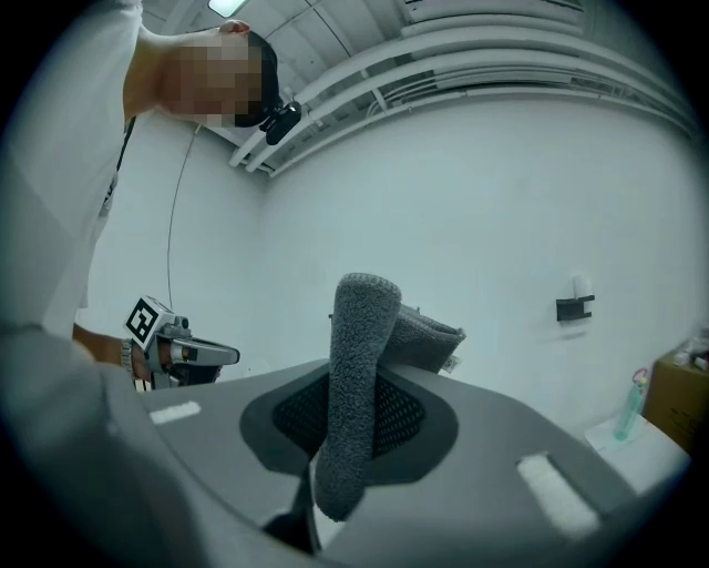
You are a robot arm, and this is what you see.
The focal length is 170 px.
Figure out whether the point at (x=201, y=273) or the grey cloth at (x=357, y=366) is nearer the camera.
the grey cloth at (x=357, y=366)
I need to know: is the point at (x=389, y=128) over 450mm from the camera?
yes
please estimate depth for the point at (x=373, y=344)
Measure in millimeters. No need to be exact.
84mm
